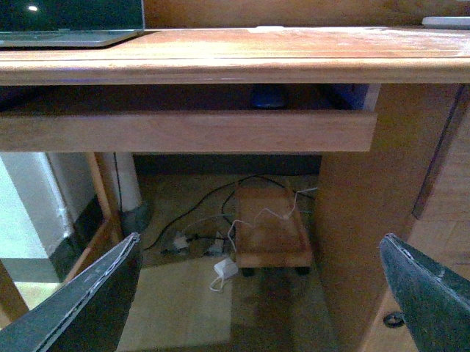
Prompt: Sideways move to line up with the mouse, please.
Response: I'd say 3.4 centimetres to the right.

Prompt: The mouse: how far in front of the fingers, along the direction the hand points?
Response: Approximately 28.9 centimetres.

